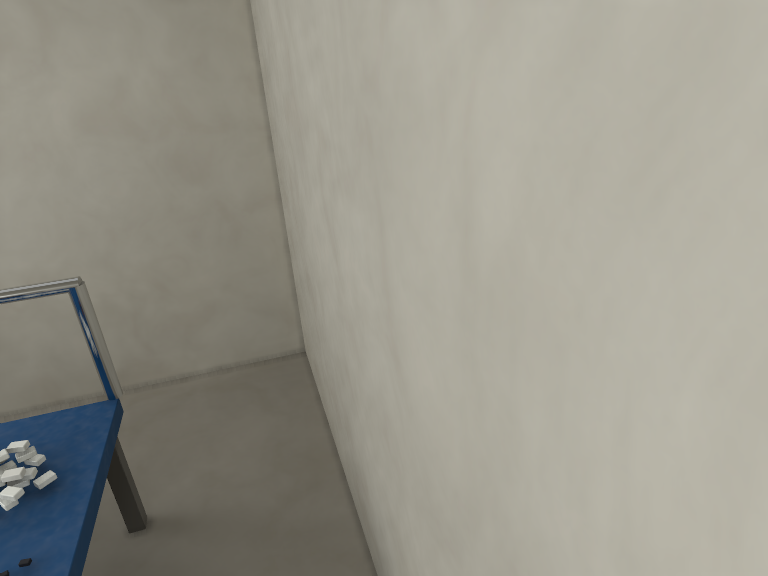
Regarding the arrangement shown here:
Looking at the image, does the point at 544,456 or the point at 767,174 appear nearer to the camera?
the point at 767,174

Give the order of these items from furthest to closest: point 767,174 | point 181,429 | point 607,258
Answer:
1. point 181,429
2. point 607,258
3. point 767,174

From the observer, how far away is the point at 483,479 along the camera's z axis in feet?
2.552

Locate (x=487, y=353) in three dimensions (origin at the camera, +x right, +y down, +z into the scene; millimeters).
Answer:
(137, 87, 677)

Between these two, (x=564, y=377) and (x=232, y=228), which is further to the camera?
(x=232, y=228)

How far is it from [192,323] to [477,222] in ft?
11.118

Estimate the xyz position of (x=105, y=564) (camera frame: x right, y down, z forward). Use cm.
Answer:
(-131.0, 130.1, 240.9)

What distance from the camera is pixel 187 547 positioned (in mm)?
2462

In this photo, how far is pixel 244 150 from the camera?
331.3 cm

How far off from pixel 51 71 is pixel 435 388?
3074mm

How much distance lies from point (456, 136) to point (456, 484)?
0.605 meters

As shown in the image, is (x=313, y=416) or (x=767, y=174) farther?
(x=313, y=416)

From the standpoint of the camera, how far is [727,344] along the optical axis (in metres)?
0.321

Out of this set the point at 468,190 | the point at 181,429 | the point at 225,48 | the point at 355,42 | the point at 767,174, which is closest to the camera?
the point at 767,174

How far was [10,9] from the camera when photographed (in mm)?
2702

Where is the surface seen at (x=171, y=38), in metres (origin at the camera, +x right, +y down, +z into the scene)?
(-1.229, -1.443, 2.962)

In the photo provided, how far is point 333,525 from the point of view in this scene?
8.258 feet

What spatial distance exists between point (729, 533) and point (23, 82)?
3.591 meters

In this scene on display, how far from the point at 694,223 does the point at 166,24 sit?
10.879 feet

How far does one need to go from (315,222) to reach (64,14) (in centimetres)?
202.8

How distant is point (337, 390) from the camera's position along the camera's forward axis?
242.1cm

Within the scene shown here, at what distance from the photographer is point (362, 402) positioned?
1765mm

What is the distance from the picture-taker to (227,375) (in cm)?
378.8
